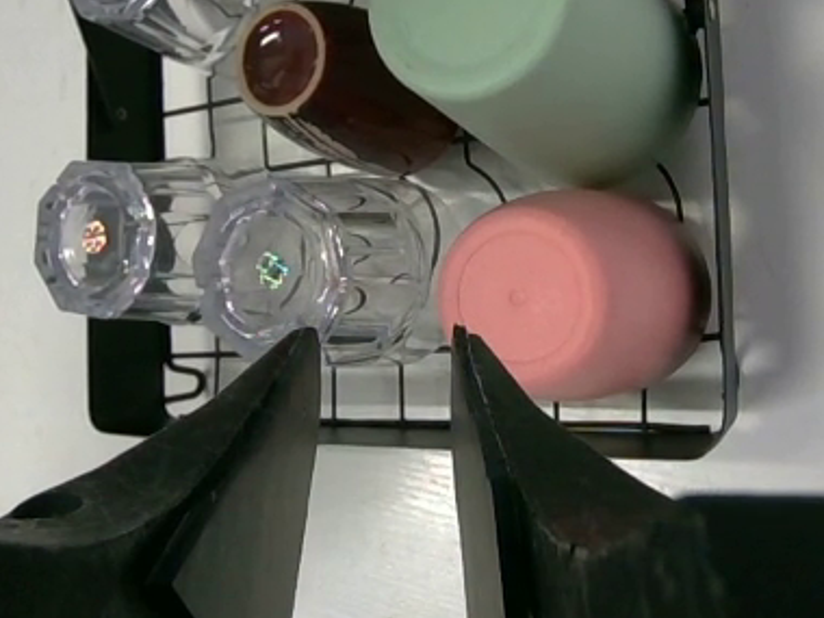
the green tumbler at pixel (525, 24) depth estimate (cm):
21.9
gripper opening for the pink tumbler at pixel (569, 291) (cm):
6.1
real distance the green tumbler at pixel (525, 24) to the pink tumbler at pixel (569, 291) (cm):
7.2
